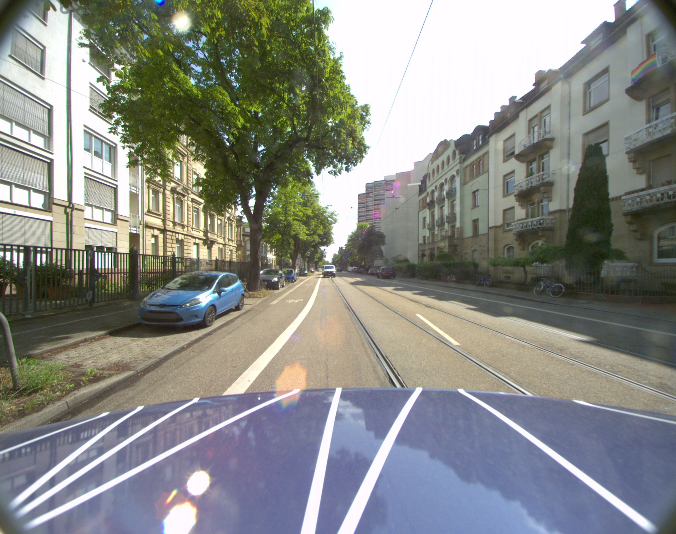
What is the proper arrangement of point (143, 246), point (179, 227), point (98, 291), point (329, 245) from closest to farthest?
1. point (98, 291)
2. point (143, 246)
3. point (179, 227)
4. point (329, 245)

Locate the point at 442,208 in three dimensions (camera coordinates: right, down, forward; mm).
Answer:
(15858, -9371, 36441)

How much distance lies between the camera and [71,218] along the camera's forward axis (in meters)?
12.9

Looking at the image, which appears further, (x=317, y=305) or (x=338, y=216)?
(x=338, y=216)

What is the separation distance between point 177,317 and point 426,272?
87.3 feet

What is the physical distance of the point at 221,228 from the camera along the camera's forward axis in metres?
32.2

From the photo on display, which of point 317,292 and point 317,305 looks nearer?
point 317,305

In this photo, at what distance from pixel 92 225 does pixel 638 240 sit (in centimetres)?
3157

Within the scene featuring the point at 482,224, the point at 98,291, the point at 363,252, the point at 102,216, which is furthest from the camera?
the point at 363,252

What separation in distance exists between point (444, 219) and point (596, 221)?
2442 centimetres

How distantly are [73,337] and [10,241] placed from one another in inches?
411

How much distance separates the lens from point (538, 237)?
19712mm

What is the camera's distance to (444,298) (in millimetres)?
12503

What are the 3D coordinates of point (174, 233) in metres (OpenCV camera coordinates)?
(-15.10, -3.30, 21.73)

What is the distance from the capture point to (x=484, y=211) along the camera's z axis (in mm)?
26917

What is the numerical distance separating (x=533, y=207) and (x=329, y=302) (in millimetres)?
20855

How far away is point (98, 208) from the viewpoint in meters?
14.8

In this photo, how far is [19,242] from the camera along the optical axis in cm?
1085

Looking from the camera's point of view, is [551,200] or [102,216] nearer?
[102,216]

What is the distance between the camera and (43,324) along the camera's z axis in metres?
6.39

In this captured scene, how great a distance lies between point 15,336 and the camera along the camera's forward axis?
529 cm

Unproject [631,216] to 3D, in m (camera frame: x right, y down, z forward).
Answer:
(16.17, -2.91, 13.13)

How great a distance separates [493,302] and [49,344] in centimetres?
1500
